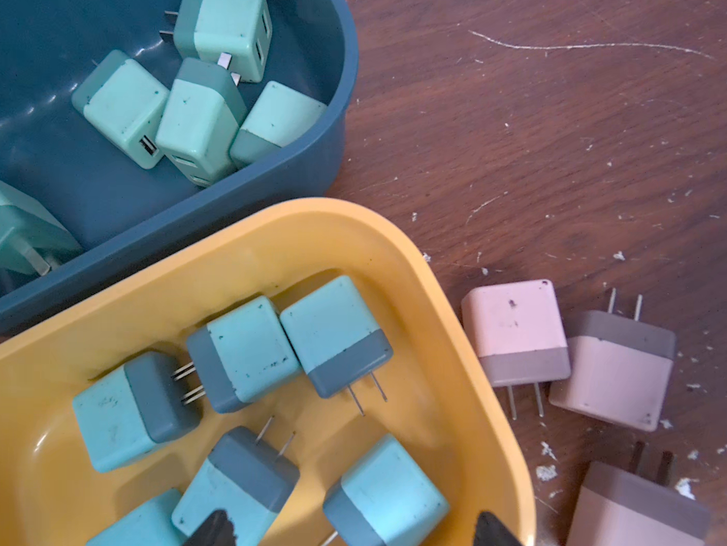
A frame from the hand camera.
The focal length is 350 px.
With respect to the fingers, the pale blue block @ [386, 484] is located on the right.
The estimated depth of the teal-blue plug @ [338, 340] from the camera is 6 inches.
